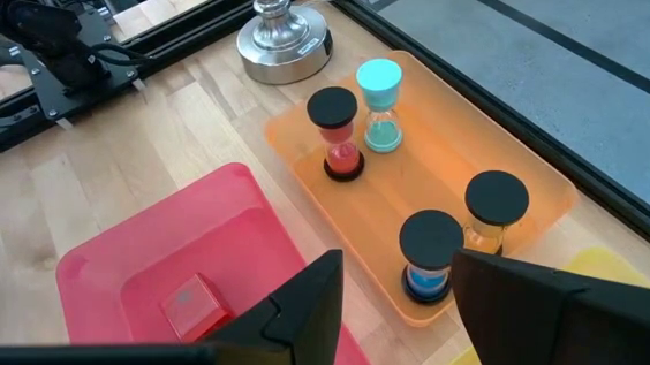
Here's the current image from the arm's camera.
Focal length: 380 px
To bring the orange tray near (530, 169) to the red tray near (137, 261), is the motion to the right or to the left in the image?
=> left
On screen, must the orange tray near (530, 169) move down or up to reach the red tray near (137, 261)?
=> down
Along the gripper's pointing axis, does a displacement of 5 inches leave the fingertips short of the plane level with the orange tray near (530, 169)?
=> yes
